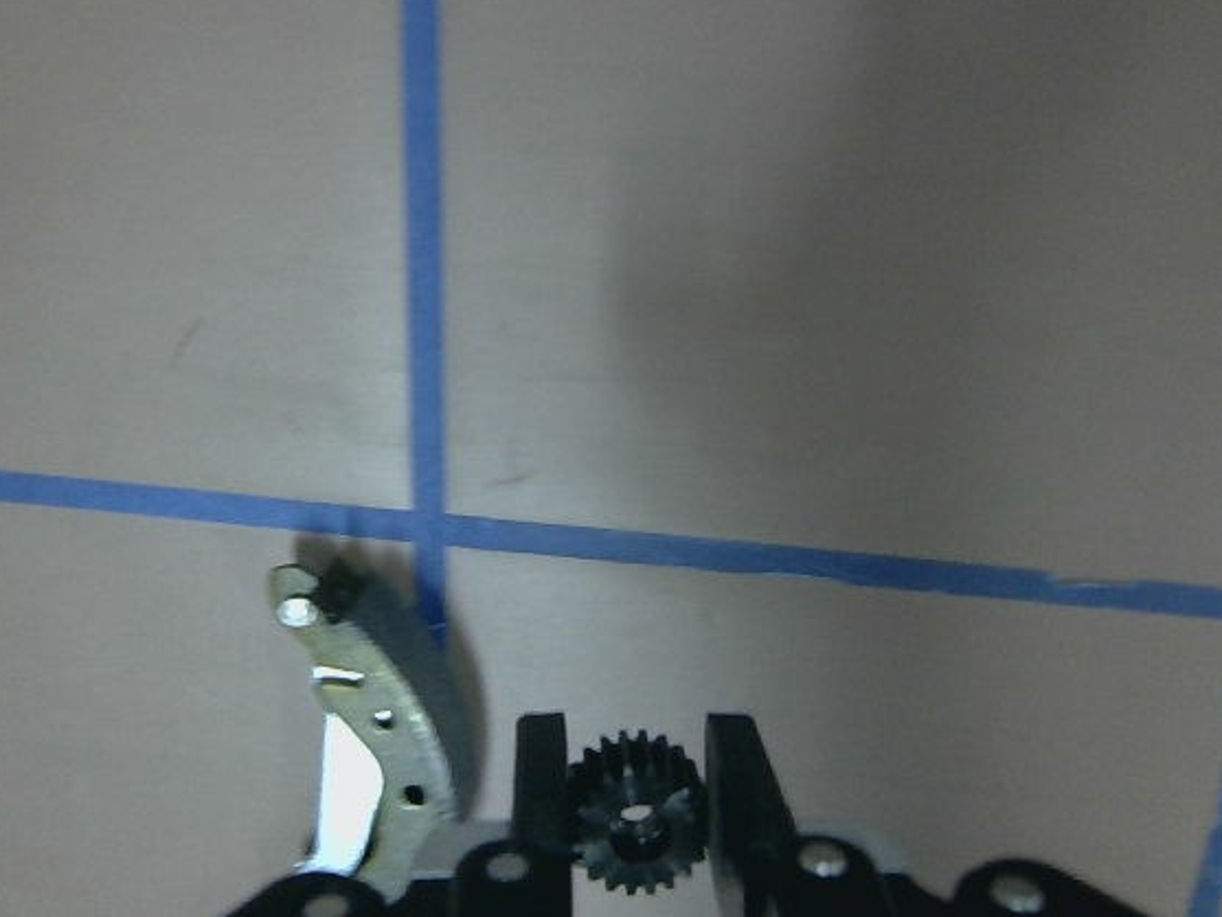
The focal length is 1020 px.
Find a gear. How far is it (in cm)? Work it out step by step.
Location: (635, 790)
Endpoints: (628, 735), (650, 891)
Apparent span = sqrt((650 - 628)^2 + (891 - 735)^2) = 158 px
Real span: about 2.4 cm
Distance = focal length * real span / apparent span = 1020 * 2.4 / 158 = 15.5 cm
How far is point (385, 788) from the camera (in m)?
0.308
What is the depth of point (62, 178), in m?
0.283
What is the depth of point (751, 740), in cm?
14.7
